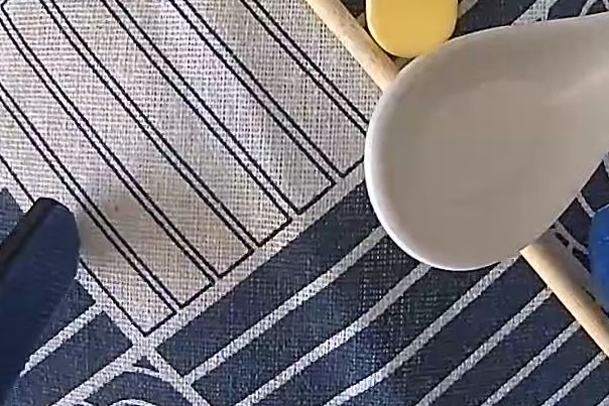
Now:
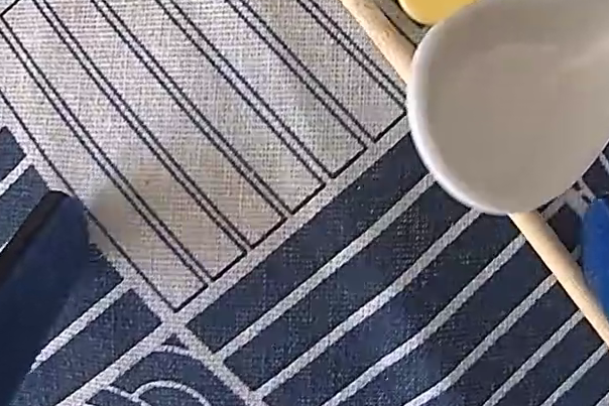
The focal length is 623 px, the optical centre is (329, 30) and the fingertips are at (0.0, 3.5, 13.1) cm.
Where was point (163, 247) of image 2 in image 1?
[133, 273]
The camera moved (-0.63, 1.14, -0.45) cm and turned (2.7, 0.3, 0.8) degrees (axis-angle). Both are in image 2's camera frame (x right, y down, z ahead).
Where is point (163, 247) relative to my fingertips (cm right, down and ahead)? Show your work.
In image 1: (133, 273)
Lens distortion: too large to triangulate
Depth by eye ≈ 11.3 cm
Right of the camera ≈ -3.2 cm
Down from the camera ≈ 4.2 cm
From the fingertips = (right, down, depth) - fingertips = (-3.2, 4.2, 11.3) - (0.0, 3.5, 13.1) = (-3.2, 0.7, -1.8) cm
Would the fingertips close on that exact spot? maybe
